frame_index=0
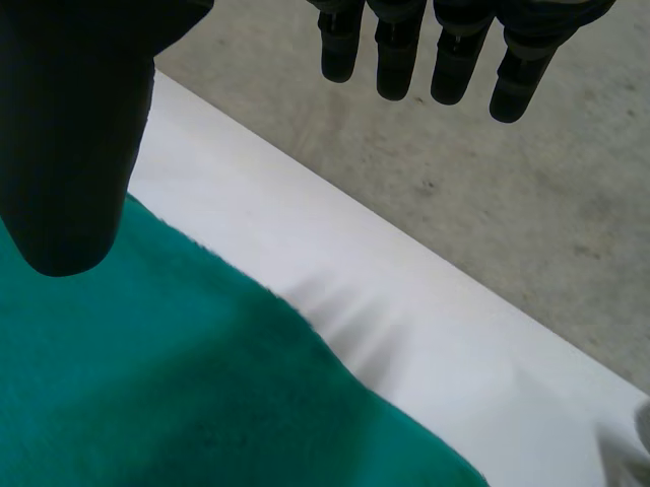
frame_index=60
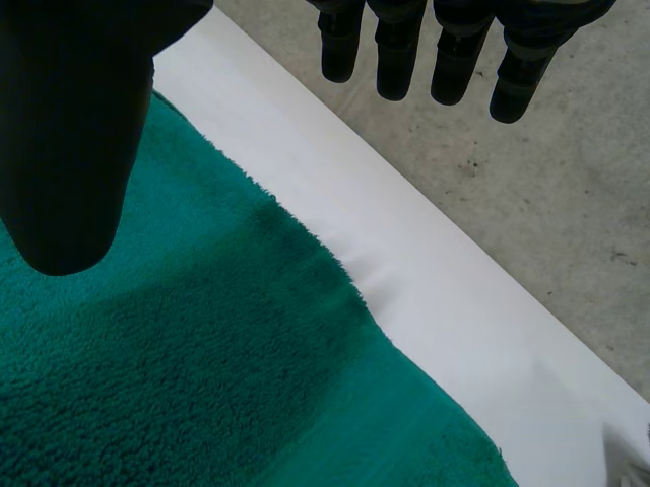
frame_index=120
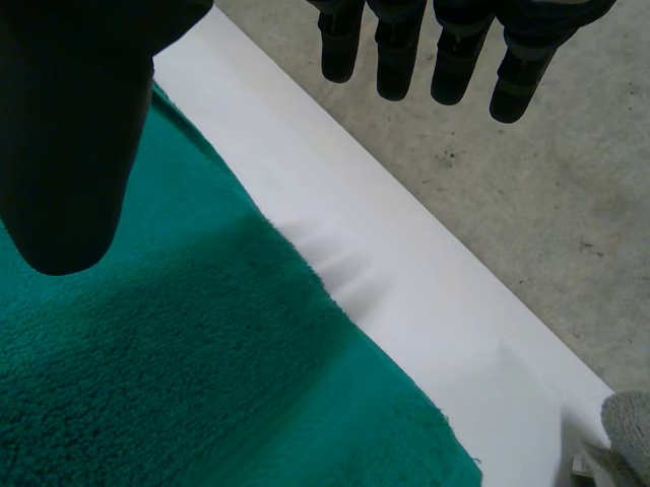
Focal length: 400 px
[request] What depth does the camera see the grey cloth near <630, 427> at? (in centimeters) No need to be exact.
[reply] 28 cm
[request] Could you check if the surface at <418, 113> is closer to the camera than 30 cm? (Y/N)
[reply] N
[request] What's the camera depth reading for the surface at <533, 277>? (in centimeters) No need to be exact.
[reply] 52 cm
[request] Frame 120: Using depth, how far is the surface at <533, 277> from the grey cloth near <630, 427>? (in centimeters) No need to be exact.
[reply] 27 cm
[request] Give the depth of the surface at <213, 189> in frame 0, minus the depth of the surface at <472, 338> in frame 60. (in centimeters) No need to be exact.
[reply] 7 cm
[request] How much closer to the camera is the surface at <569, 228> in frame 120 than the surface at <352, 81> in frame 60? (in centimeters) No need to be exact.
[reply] 11 cm
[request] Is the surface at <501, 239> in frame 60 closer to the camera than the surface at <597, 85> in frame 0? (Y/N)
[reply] N
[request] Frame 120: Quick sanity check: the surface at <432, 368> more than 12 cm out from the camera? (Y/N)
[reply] Y
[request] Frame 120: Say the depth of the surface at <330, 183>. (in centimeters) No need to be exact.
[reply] 40 cm
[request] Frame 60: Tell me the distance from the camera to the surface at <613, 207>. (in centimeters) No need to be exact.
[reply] 47 cm
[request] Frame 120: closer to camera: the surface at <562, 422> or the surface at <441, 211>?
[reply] The surface at <562, 422>
